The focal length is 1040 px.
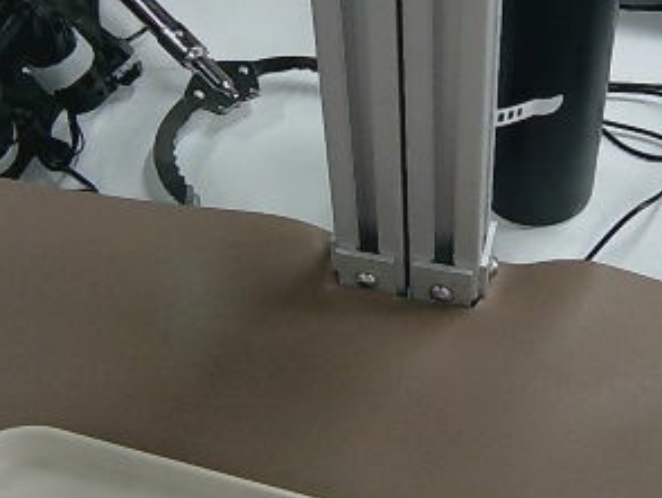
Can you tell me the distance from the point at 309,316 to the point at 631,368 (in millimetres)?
136

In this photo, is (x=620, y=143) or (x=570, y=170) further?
(x=620, y=143)

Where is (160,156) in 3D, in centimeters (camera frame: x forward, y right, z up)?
(65.6, -10.5, 5.8)

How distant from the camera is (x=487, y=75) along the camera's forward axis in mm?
353

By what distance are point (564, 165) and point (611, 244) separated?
0.198 ft

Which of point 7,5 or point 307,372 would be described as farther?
point 7,5

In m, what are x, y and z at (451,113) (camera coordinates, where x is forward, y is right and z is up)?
(0.373, 0.044, 0.049)

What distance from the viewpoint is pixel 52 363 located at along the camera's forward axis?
449mm

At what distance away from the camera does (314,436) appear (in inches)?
16.39

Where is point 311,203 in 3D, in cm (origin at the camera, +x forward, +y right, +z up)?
(63.4, -1.1, 2.7)

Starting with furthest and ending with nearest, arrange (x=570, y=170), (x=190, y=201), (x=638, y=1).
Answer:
1. (x=638, y=1)
2. (x=190, y=201)
3. (x=570, y=170)

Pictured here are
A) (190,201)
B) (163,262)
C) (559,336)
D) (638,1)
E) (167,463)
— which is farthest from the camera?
(638,1)

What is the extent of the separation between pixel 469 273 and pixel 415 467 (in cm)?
8.1

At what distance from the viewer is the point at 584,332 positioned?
0.434m

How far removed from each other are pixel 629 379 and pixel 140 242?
0.225 m

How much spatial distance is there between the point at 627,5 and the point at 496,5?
0.443 m

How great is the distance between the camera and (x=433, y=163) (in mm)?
391

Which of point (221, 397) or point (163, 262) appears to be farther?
point (163, 262)

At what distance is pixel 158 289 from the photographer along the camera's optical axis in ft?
1.537

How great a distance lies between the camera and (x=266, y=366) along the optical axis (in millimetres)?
439

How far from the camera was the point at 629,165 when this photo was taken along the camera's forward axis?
0.641 m

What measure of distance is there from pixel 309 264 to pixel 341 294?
0.86 inches

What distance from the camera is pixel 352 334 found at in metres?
0.444
